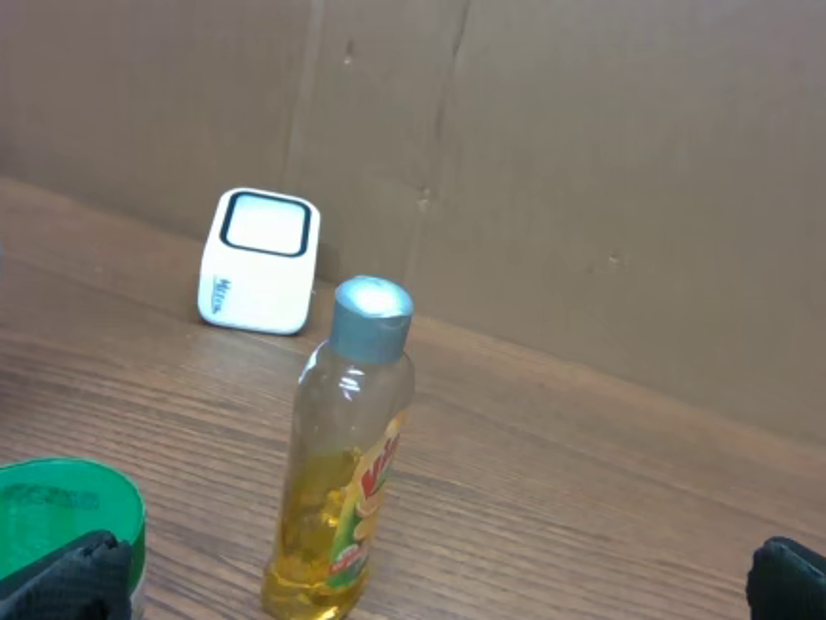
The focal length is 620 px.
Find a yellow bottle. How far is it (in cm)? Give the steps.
Location: (356, 379)
Edges: (292, 441), (386, 464)
Span in the image = sqrt((386 - 292)^2 + (464 - 441)^2) = 97 px
Actual span ≈ 4.0 cm
Distance from the camera = focal length * actual span / span in the image = 620 * 4.0 / 97 = 25.6 cm
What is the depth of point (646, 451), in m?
0.514
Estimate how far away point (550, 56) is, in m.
0.538
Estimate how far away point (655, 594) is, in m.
0.365
